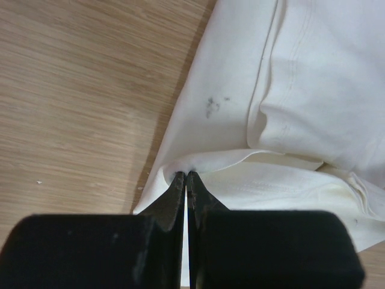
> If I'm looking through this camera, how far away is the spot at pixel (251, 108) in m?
Close to 0.177 m.
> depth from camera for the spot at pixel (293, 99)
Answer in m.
Depth: 0.176 m.
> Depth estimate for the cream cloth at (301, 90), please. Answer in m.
I'd estimate 0.173 m.
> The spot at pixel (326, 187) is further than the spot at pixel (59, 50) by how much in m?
It's 0.063 m farther away.
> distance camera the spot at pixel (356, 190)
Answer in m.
About 0.207 m from the camera.
